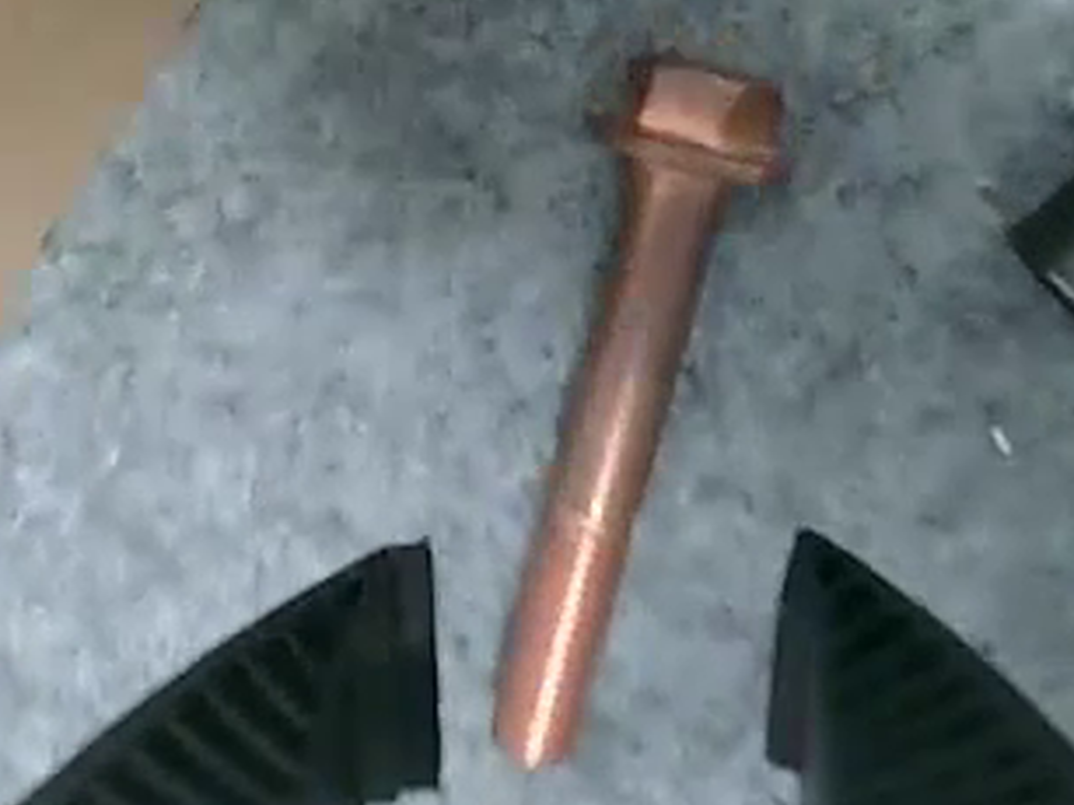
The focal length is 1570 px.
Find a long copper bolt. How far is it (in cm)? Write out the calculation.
Location: (624, 407)
Endpoints: (531, 768), (717, 71)
Apparent span = √((717 − 531)² + (768 − 71)²) = 721 px
Real span ≈ 7.5 cm
Distance from the camera = focal length × real span / apparent span = 1570 × 7.5 / 721 = 16.3 cm
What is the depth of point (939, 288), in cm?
16.1
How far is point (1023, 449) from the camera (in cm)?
16.2
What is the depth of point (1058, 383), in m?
0.16
